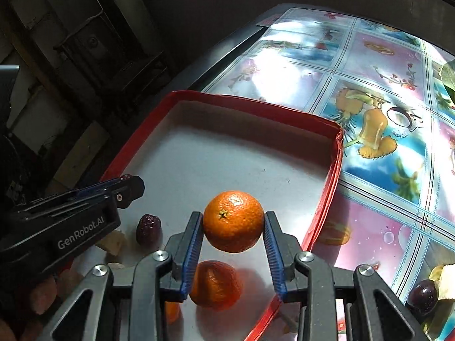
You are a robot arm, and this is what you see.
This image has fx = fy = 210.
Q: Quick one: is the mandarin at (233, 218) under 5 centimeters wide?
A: Yes.
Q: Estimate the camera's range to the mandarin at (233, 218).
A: Close to 10.6 centimeters.
